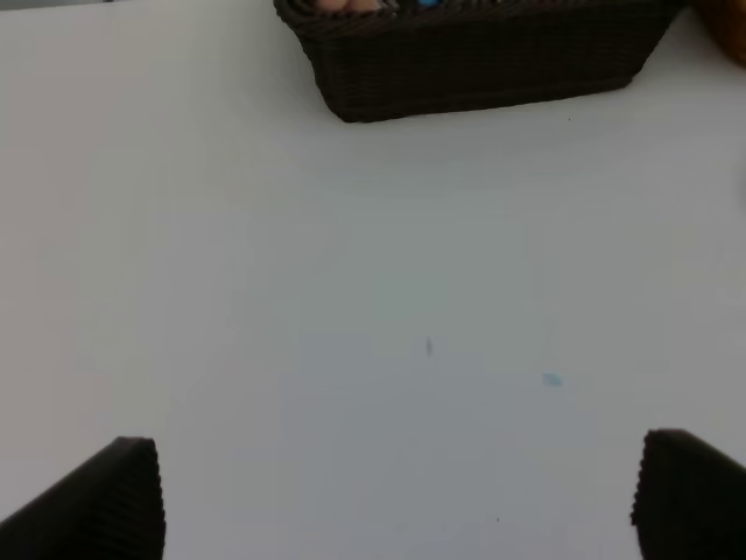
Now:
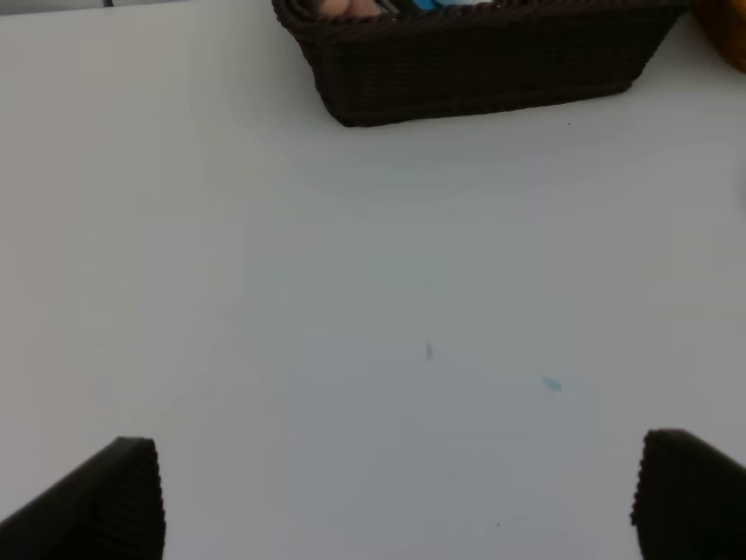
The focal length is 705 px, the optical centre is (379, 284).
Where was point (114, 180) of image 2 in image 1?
[114, 176]
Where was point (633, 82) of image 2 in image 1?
[634, 77]
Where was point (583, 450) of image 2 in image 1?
[582, 446]
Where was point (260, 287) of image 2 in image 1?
[259, 283]
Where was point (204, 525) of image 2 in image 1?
[203, 520]
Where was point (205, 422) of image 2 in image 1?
[204, 418]
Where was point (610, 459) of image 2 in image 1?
[609, 454]
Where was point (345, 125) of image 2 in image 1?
[345, 121]
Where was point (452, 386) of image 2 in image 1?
[452, 382]
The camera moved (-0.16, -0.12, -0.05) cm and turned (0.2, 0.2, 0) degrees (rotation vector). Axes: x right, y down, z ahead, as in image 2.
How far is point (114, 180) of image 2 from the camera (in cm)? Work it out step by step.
Same point in image 1: (114, 176)
Lens distortion: small
With the camera's turn undone = (114, 176) rotated by (-0.2, -0.2, 0) degrees = (111, 178)
Parallax in x = 111 − 114 = -3 px, too small to triangulate
Estimated depth ≈ 46.1 cm
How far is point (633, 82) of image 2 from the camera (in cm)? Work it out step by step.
Same point in image 1: (634, 77)
Lens distortion: small
With the camera's turn undone = (634, 77) rotated by (-0.2, -0.2, 0) degrees = (631, 80)
Parallax in x = 631 − 633 = -2 px, too small to triangulate
Estimated depth ≈ 50.3 cm
